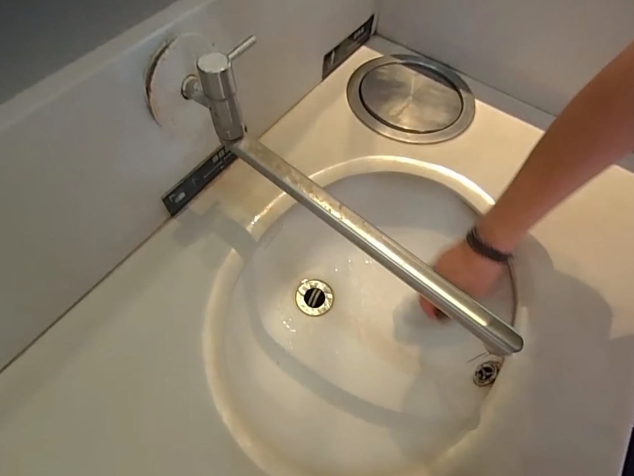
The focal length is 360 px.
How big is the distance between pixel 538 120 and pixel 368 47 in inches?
11.90

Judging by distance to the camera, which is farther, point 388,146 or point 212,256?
point 388,146

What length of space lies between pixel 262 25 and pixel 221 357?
1.274 feet

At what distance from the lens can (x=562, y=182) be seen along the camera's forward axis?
13.87 inches

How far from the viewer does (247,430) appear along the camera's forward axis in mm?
367

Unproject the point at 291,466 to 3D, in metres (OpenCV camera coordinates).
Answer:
(-0.025, 0.224, 0.341)

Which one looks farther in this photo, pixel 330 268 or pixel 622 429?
pixel 330 268

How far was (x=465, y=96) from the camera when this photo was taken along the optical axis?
57.8cm

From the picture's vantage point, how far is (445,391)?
0.427 metres

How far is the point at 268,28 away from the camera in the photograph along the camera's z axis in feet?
1.419

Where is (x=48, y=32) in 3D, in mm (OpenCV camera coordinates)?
(-343, -262, 464)

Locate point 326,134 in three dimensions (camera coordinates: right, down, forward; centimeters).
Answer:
(1.3, -14.9, 52.4)

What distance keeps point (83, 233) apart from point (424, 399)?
44.1cm

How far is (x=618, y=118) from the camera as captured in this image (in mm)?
311

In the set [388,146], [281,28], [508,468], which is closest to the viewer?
[508,468]

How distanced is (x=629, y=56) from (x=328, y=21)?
35.6 cm

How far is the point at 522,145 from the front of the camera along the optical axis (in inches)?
21.58

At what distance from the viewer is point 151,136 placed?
0.365 metres

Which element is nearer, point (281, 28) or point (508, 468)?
point (508, 468)

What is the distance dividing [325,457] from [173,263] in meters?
0.273

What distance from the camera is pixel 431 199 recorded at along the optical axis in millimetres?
507

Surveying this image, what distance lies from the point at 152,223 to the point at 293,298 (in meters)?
0.236

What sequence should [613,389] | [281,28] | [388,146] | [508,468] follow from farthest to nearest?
[388,146] → [281,28] → [613,389] → [508,468]
